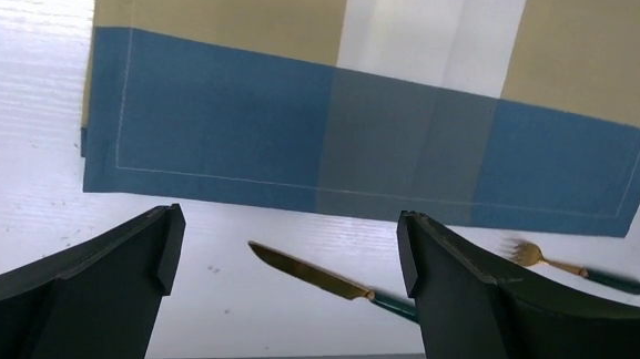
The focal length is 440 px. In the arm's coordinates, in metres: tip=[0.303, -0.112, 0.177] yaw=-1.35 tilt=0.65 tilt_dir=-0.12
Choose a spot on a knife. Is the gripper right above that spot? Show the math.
Knife: at (333, 283)
Where the gripper would land: (240, 131)
Gap right in the image ≈ 0.071 m
Gap up in the image ≈ -0.131 m
Image right, in the arm's axes = (cos(yaw), sin(yaw)) = (cos(-1.35), sin(-1.35)) = (0.219, -0.976)
Image up, in the arm's axes = (-sin(yaw), cos(yaw)) = (0.976, 0.219)
Move = gap right × image right + gap up × image up = 0.071 × (0.219, -0.976) + (-0.131) × (0.976, 0.219) = (-0.112, -0.098) m
Target = tip + move = (0.303, -0.112) + (-0.112, -0.098) = (0.191, -0.210) m
Length of the move = √((-0.112)² + (-0.098)²) = 0.149 m
Lined up (within 0.02 m)? 0.149 ≥ 0.02, so no
